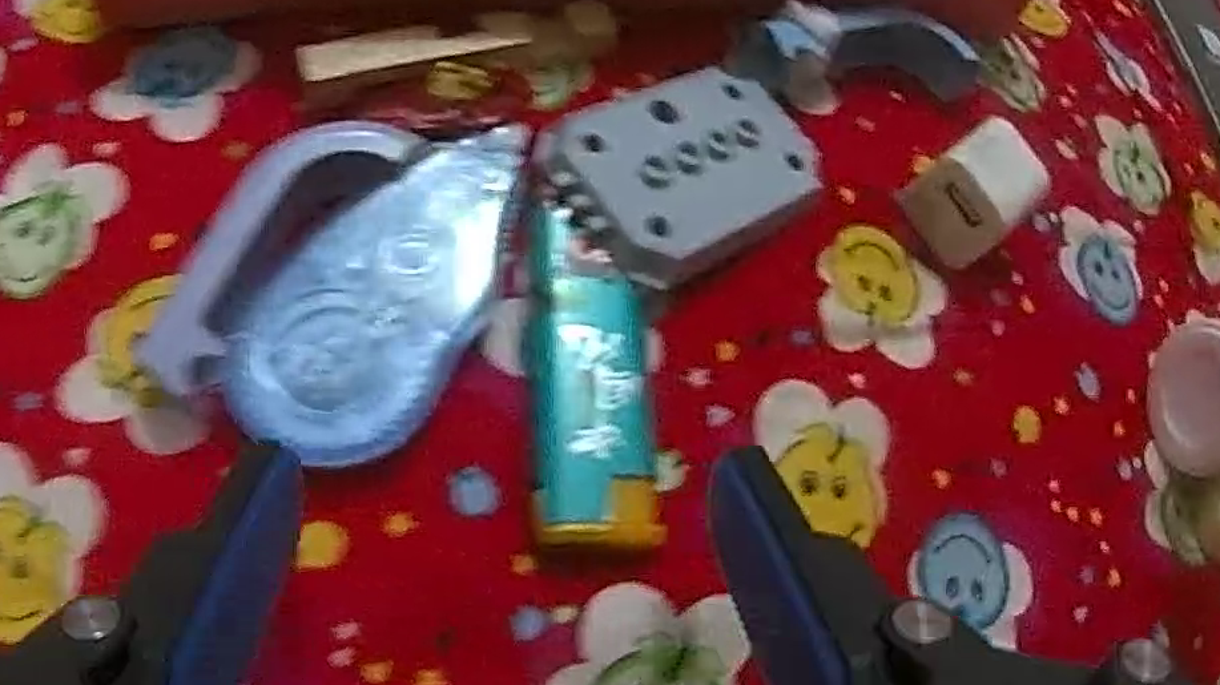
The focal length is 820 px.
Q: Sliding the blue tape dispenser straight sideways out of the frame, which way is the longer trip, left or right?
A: right
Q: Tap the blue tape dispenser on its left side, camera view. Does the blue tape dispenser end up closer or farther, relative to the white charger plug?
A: closer
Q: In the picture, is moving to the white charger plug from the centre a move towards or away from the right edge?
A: towards
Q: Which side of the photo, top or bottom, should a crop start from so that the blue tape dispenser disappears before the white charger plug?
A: bottom
